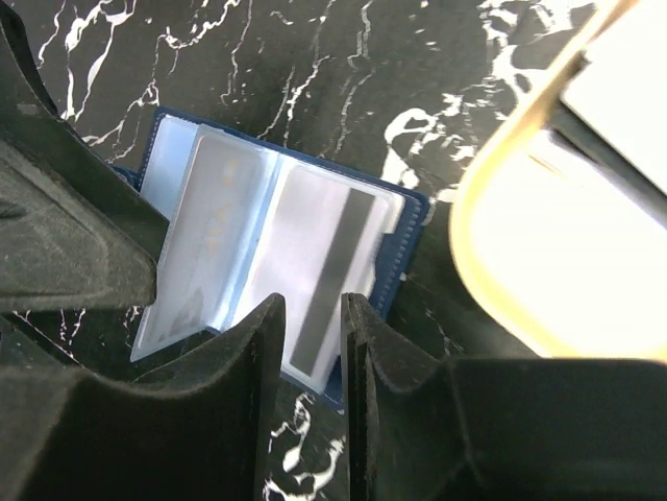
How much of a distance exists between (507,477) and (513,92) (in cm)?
17.3

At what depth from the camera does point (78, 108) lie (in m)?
0.249

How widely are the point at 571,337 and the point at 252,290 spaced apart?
0.460 ft

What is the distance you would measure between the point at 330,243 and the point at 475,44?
105 mm

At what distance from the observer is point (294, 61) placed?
200 millimetres

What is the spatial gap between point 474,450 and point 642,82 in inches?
6.18

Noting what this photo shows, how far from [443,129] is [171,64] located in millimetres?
154

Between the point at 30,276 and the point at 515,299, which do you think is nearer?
the point at 30,276

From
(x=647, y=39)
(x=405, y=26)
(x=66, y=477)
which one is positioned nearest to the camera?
(x=66, y=477)

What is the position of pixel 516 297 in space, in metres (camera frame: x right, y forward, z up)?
(0.074, 0.166, -0.018)

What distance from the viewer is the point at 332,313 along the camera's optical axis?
0.614ft

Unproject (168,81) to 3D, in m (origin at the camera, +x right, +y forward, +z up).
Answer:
(-0.092, 0.226, 0.095)

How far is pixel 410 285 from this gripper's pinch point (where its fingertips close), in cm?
5.5

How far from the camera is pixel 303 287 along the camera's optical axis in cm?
19.2

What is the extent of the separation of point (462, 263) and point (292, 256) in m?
0.085

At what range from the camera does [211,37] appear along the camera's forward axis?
0.215 meters

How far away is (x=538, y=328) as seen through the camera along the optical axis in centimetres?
16.0

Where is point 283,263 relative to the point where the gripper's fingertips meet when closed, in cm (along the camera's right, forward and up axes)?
(-1.6, 4.5, 1.2)

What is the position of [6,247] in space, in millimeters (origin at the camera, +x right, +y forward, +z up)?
(-77, 95, 2)

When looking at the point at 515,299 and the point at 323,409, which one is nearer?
the point at 515,299

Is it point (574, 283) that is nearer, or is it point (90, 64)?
point (574, 283)

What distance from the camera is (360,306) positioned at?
0.126m

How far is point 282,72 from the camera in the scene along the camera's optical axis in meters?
0.202

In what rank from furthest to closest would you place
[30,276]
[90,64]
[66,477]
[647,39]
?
[90,64]
[647,39]
[30,276]
[66,477]

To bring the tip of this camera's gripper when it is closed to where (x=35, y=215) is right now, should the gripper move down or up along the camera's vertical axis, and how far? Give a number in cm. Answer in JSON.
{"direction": "up", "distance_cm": 2.6}

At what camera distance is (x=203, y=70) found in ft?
0.714

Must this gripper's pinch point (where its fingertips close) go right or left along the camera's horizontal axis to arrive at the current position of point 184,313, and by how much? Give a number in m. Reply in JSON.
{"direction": "left", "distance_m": 0.059}
